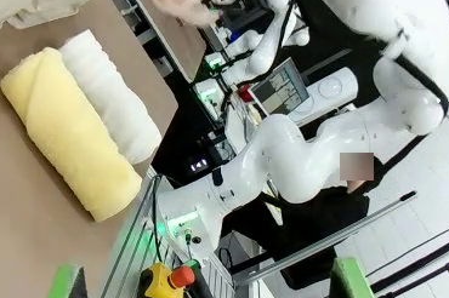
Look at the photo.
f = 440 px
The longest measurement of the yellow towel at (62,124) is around 0.213 m.
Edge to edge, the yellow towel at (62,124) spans 0.077 m.
